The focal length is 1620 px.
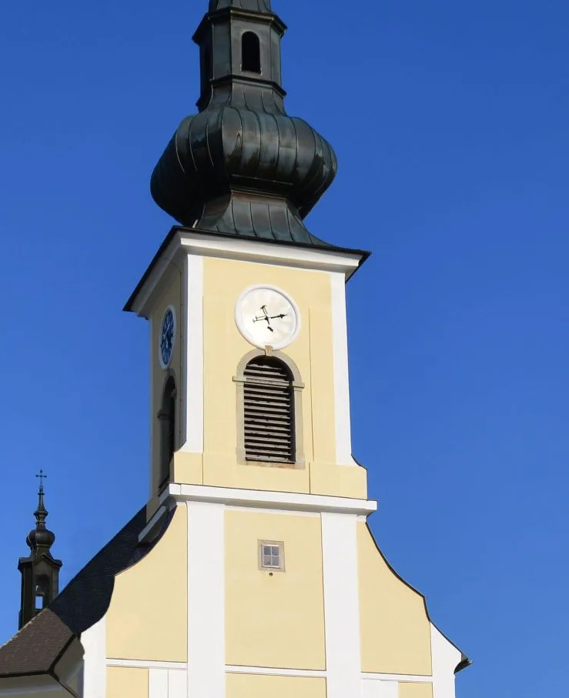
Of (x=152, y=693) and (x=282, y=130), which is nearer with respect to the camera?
(x=152, y=693)

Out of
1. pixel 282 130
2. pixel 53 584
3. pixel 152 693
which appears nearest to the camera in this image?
pixel 152 693

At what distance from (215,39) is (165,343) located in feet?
25.1

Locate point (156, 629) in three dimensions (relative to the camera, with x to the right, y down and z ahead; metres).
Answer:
(-2.59, 5.68, 32.50)

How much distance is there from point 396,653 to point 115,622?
20.1ft

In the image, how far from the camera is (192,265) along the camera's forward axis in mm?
36407

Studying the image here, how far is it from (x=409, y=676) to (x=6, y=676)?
8915 millimetres

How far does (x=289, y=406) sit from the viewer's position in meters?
36.1

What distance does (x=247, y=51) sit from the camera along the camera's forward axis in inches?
1573

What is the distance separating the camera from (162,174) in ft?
126

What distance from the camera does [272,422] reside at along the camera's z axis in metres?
35.8

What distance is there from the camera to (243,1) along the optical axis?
40350 millimetres

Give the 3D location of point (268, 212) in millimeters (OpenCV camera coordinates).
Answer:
(-383, -3156, 37931)

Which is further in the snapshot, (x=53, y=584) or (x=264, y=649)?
(x=53, y=584)

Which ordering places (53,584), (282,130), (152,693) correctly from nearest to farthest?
(152,693) < (282,130) < (53,584)

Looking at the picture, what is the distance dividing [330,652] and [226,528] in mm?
3409

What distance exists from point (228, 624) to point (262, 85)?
13578 millimetres

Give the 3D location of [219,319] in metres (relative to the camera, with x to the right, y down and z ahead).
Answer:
(-1.44, -0.64, 36.21)

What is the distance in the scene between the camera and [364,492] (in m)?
35.4

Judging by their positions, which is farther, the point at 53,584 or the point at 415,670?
the point at 53,584

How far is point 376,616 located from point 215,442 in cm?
509

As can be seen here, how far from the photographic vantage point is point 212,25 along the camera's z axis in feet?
132

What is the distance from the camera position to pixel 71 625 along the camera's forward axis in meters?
37.7
